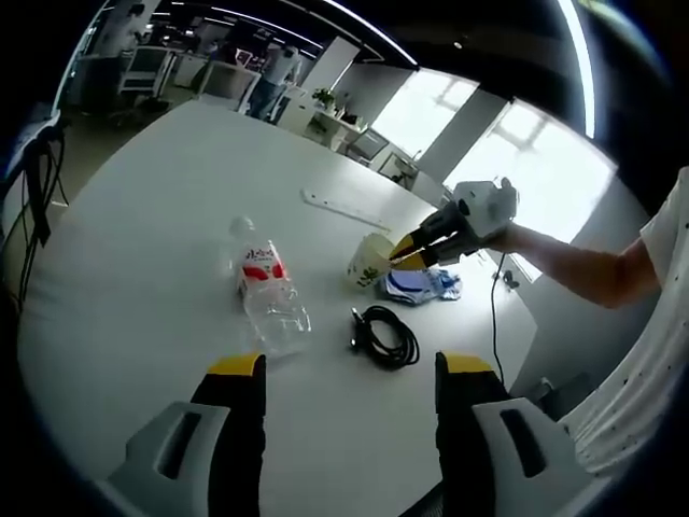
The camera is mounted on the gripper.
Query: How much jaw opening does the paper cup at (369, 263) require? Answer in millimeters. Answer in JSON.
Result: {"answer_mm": 58}
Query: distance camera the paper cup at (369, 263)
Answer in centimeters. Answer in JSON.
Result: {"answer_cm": 33.8}
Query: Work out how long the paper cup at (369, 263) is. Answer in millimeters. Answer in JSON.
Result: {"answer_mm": 93}
